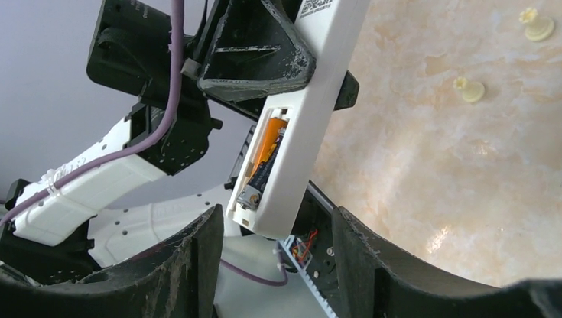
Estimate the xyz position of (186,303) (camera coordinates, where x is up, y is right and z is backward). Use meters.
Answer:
(-0.040, -0.026, -0.089)

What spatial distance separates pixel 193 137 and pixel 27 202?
0.21m

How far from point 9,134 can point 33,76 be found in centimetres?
11.5

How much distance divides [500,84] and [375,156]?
0.18 metres

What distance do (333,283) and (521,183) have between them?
27.7 cm

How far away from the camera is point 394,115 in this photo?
18.23 inches

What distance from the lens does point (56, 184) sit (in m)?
0.35

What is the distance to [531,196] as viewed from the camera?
12.20 inches

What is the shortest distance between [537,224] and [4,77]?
763 mm

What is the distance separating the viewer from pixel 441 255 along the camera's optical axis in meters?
0.37

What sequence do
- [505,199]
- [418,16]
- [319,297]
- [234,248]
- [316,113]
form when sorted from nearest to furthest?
[316,113]
[505,199]
[418,16]
[319,297]
[234,248]

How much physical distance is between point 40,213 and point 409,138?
17.47 inches

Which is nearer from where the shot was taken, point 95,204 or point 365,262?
point 365,262

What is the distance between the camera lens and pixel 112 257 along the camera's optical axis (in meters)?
0.42

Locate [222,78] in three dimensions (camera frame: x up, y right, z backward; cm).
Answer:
(4.7, -3.5, -19.7)

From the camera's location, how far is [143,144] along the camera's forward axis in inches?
11.96

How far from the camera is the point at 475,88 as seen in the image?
365 millimetres

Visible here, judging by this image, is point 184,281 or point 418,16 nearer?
point 184,281

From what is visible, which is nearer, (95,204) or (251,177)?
(251,177)

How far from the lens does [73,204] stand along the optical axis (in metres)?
0.36

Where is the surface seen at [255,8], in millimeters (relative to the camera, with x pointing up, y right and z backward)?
(92, -16, -204)

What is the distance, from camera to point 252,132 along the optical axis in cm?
78.7

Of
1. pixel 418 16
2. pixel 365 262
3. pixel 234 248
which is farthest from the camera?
pixel 234 248
